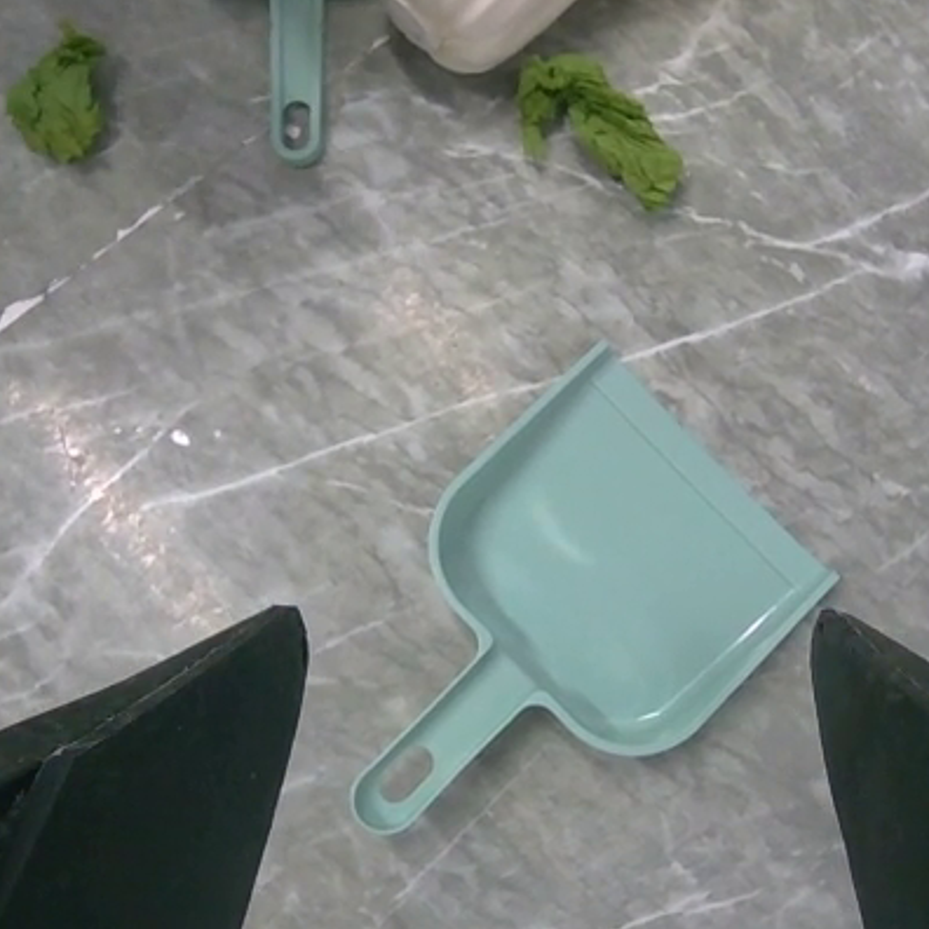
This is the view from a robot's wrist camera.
Query: How broad is the handle at (489, 695) (cm)?
Result: 2.6 cm
Query: If you measured the handle at (489, 695) with a tape, what would you get along its longest side (cm)?
Result: 8.2 cm
Query: Tell me how far it is between the handle at (489, 695) and the teal dustpan at (301, 144). In cm, please.
Result: 25.2 cm
Query: Depth reading at the handle at (489, 695) (cm)?
Result: 36.2 cm
Query: How far from the camera would you say the teal dustpan at (301, 144) is (cm)?
Result: 40.2 cm
